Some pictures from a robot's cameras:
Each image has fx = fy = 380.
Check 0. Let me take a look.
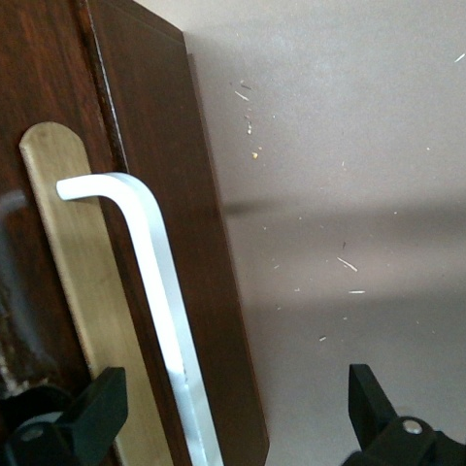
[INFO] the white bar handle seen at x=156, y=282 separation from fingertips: 0.060 m
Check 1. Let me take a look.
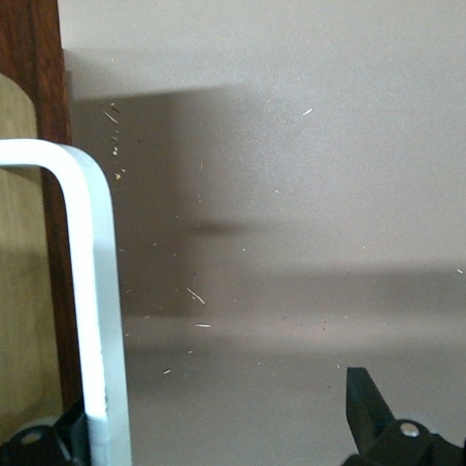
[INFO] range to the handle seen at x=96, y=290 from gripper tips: 0.081 m
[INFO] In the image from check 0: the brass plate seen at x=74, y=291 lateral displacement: left: 0.058 m
